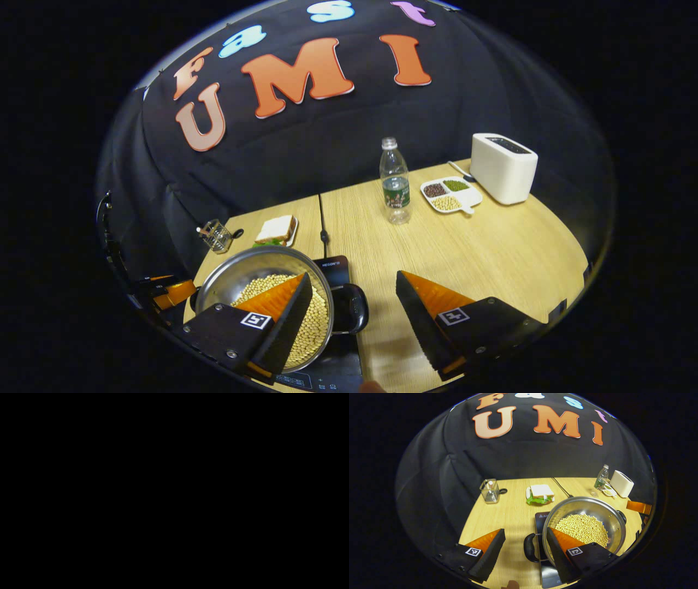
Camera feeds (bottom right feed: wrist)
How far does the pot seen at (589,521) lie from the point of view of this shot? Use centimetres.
The camera is separated from the pot seen at (589,521) by 22.7 centimetres.
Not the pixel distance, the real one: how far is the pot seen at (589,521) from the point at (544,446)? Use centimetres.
From the pot seen at (589,521) to the point at (544,446) it is 51.9 centimetres.
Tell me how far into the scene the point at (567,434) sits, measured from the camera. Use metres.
The point at (567,434) sits 0.397 metres from the camera.
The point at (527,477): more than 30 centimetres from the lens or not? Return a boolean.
True
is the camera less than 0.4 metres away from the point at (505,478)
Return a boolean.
False
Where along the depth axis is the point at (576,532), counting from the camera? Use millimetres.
The point at (576,532) sits 209 millimetres from the camera.
